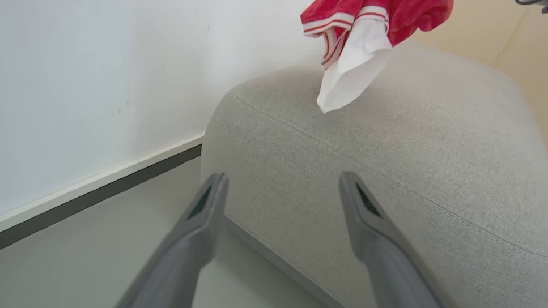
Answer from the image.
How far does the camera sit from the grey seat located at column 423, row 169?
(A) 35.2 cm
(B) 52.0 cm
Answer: (A) 35.2 cm
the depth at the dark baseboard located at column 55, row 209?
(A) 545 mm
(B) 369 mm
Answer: (A) 545 mm
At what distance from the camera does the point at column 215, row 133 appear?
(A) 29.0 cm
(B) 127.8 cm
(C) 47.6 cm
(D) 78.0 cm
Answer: (C) 47.6 cm
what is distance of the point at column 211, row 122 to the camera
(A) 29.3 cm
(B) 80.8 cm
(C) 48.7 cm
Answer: (C) 48.7 cm
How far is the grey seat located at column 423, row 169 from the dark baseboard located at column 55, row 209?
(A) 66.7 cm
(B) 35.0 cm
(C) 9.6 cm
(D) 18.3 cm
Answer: (A) 66.7 cm
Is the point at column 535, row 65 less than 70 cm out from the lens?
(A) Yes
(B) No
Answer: (B) No
